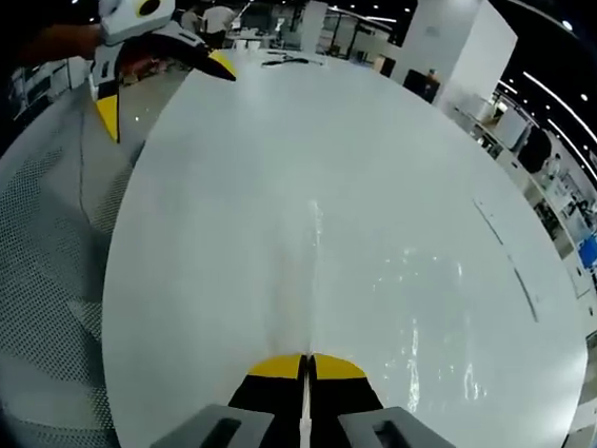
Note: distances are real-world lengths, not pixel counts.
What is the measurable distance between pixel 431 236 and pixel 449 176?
226 millimetres

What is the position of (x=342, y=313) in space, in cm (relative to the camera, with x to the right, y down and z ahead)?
(3.6, 7.2, 16.6)

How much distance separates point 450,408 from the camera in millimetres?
113

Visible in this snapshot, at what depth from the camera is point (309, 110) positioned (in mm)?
418

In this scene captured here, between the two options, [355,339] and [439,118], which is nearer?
[355,339]

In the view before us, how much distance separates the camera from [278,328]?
0.15 metres

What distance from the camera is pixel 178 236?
183 millimetres

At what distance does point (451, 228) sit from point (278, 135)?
293 millimetres

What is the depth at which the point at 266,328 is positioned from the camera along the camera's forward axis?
14.9 centimetres

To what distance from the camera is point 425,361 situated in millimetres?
145

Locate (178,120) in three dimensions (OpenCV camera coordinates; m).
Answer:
(-0.214, -0.190, 0.324)

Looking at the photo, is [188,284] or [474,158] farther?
[474,158]

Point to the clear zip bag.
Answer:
[389, 292]

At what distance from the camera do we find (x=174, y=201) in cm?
20.8

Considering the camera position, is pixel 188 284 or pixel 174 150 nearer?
pixel 188 284

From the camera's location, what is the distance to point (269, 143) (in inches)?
11.87

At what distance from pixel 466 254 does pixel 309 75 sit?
0.74 metres

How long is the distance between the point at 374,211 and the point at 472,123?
2.99 metres
